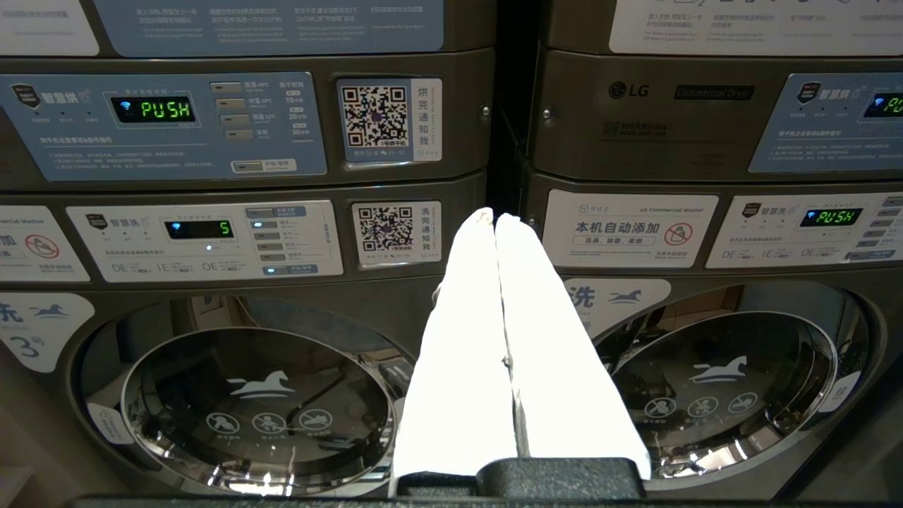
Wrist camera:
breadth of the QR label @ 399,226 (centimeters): 9.9
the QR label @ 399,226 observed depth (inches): 21.5
